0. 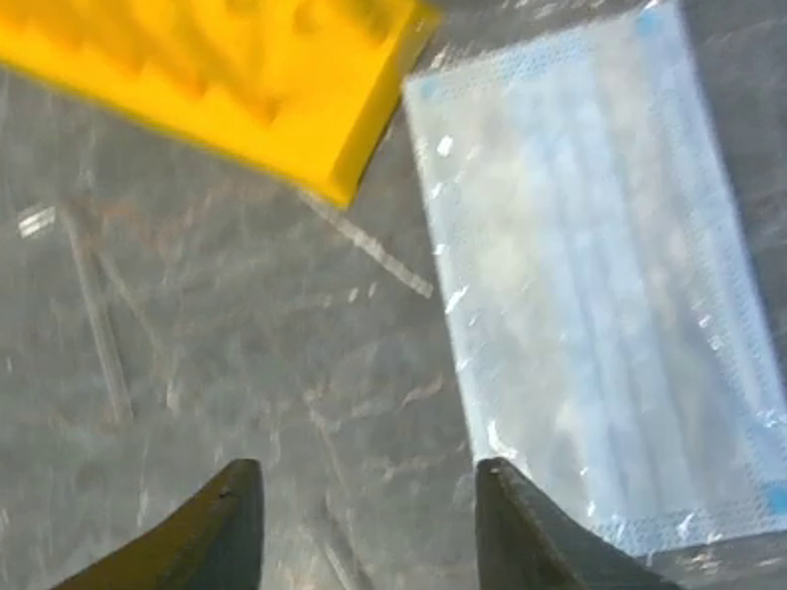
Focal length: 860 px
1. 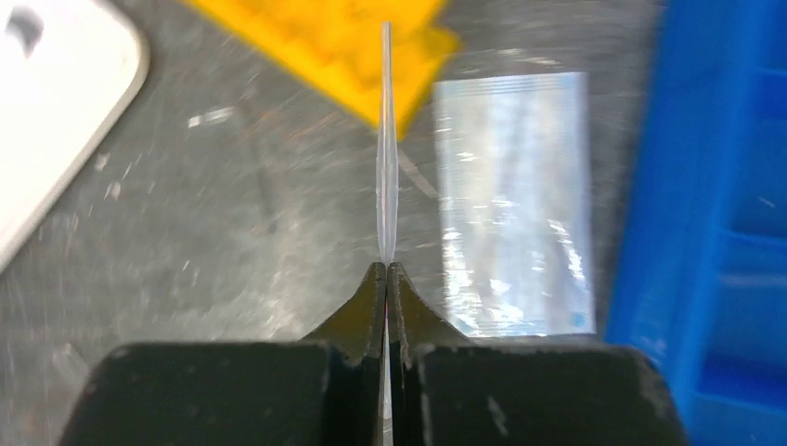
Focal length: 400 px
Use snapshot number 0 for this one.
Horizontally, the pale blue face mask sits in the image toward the right.
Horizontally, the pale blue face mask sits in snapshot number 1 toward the right.
